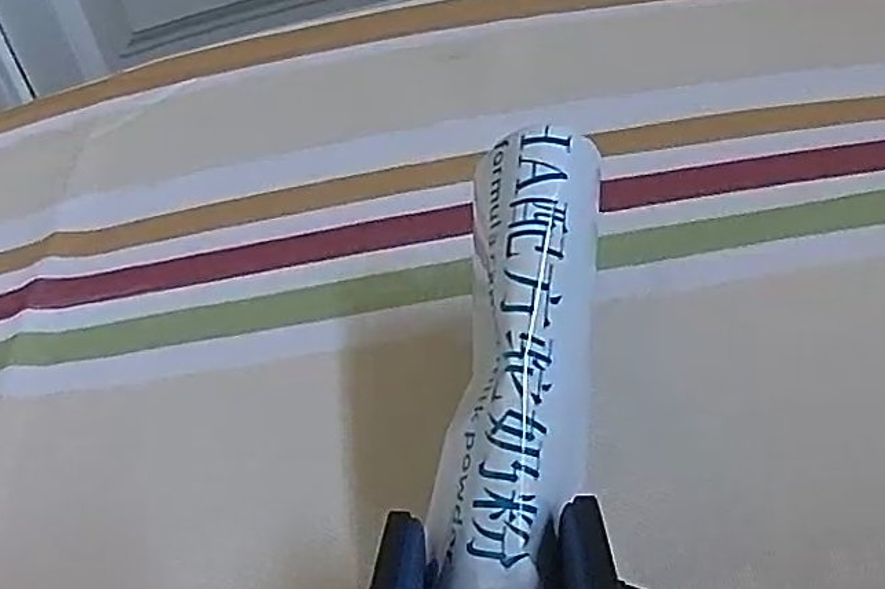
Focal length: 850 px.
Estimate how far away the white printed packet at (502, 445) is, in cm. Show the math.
Actual size ≈ 2.1 cm
Endpoints: (444, 441), (586, 453)
Size in pixels = sqrt((586 - 444)^2 + (453 - 441)^2) = 143 px
Depth = focal length * actual size / size in pixels = 850 * 2.1 / 143 = 12.5 cm
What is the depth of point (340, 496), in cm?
15.3
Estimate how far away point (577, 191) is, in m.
0.14
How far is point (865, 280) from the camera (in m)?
0.17
